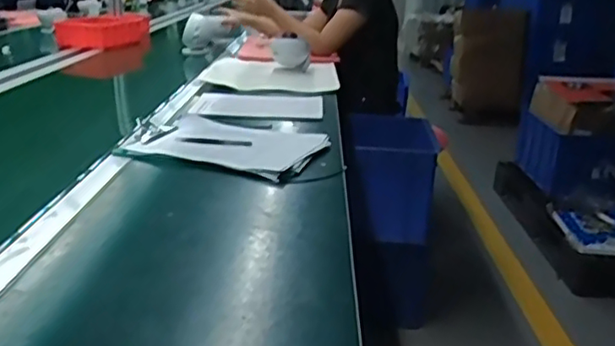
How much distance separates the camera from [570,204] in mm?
2527

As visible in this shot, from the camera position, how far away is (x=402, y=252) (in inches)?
71.06

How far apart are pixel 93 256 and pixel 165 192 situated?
0.200 metres

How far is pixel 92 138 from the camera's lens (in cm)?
227.5

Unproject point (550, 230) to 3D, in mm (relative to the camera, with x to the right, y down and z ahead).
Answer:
(887, 211, 2284)

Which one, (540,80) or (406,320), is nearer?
(406,320)

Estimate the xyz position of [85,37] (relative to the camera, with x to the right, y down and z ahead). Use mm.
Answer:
(-748, -458, 2110)

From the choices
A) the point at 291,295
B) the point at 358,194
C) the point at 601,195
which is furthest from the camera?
the point at 601,195

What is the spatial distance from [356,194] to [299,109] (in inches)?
17.86

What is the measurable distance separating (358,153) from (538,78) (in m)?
1.305

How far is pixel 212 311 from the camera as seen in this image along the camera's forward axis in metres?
0.607

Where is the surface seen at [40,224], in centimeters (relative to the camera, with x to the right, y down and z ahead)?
(-32.1, 6.2, 75.2)

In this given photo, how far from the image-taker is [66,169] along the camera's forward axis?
2.102 m

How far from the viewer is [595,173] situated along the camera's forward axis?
2418 millimetres

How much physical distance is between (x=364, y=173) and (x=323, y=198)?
932 mm

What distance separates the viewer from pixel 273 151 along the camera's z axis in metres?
1.038

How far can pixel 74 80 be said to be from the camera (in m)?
2.221

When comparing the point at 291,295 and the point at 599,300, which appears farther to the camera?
the point at 599,300

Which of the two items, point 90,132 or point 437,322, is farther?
point 90,132

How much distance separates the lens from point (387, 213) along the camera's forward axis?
1769 millimetres

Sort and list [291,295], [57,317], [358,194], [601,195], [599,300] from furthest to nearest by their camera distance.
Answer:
[601,195]
[599,300]
[358,194]
[291,295]
[57,317]

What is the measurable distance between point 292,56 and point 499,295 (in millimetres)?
895

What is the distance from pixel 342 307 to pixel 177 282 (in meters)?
0.183
